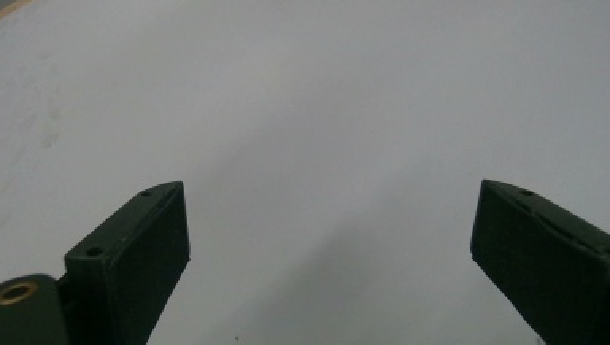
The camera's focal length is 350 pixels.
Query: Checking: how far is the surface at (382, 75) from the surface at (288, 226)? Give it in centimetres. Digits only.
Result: 9.8
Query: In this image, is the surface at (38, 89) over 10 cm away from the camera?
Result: yes
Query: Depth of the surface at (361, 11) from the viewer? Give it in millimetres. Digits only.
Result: 217
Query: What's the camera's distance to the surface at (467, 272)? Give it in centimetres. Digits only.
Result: 13.8
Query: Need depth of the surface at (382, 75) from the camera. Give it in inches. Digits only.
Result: 7.5
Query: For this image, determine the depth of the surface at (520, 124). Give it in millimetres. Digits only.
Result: 163
